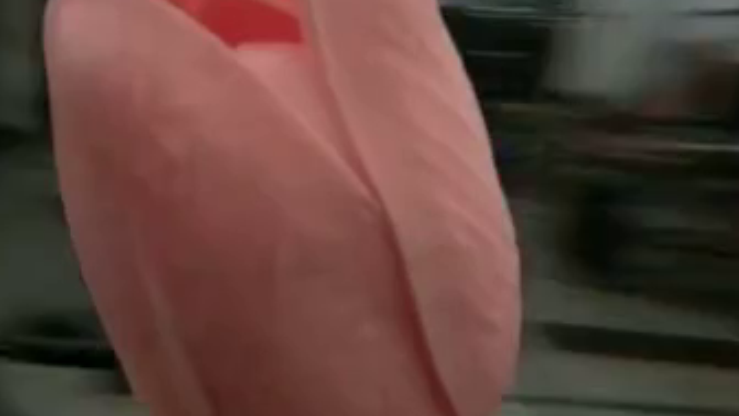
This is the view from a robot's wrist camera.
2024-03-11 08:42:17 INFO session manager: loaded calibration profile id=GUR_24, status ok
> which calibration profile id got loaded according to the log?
GUR_24
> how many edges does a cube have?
12 edges
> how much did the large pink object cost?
can't tell from a photo
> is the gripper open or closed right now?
can't tell, no gripper in view
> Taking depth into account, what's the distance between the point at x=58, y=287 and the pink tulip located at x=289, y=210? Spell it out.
One hundred twenty-eight centimetres.
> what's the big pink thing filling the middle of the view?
looks like a tulip
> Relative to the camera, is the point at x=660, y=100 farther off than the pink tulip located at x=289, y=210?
Yep.
